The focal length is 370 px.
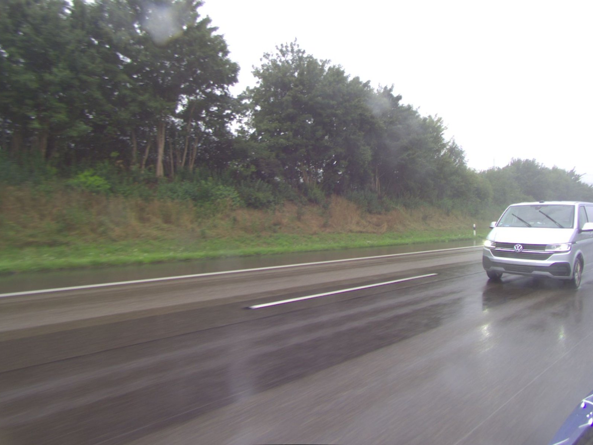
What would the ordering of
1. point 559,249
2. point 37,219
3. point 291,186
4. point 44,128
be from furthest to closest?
point 291,186 > point 44,128 > point 37,219 > point 559,249

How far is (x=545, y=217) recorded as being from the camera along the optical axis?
974 centimetres

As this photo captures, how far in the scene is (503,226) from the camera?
28.6 feet

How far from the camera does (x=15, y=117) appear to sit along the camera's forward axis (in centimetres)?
1696

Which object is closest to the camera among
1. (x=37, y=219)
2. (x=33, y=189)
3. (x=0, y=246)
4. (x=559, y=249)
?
(x=559, y=249)

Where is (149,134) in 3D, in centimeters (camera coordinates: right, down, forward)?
(-837, -482, 2104)

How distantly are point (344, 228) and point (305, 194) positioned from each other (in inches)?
175

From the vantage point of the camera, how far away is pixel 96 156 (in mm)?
19225

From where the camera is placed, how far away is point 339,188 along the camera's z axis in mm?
30410

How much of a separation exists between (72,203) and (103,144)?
506 centimetres

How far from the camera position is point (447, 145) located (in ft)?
118

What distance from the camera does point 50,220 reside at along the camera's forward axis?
48.1 ft

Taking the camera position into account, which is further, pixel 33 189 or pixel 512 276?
pixel 33 189

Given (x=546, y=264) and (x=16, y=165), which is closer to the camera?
(x=546, y=264)

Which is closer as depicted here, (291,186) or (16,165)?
(16,165)

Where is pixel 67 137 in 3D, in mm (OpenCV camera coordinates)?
(-11498, -4116, 18512)

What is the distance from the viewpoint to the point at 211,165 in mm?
25802

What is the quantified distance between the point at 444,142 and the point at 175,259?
31.0 metres

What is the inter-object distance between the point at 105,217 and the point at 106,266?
4.25 m

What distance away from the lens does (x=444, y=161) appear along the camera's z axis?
119 ft

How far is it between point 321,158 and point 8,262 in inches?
780

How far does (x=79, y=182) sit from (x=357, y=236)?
1567 cm

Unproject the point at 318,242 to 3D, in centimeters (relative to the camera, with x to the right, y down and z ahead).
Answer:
(124, 107, 2073)
